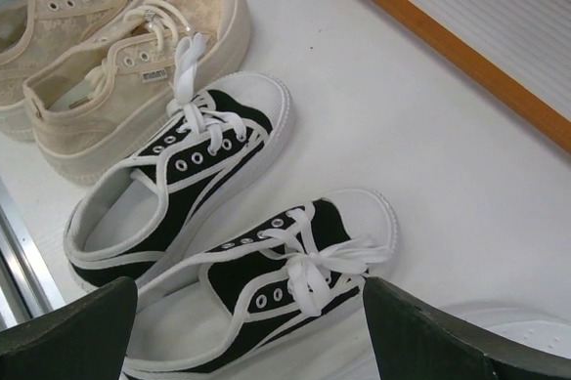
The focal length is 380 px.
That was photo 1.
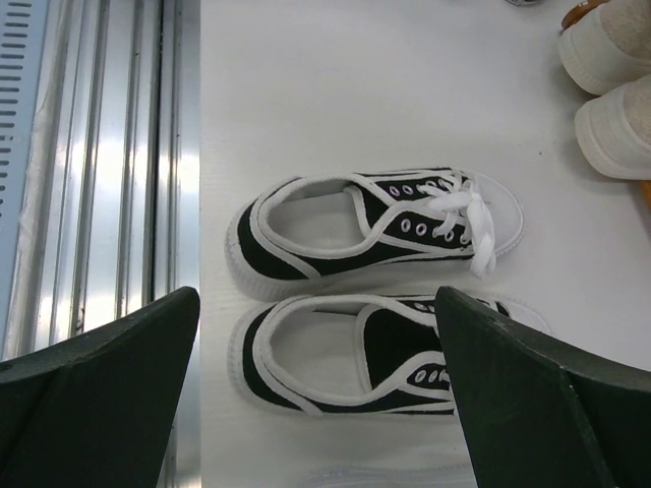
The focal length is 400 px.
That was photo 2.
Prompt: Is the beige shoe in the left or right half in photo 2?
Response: Right

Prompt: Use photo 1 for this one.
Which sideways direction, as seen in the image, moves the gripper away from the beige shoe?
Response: Right

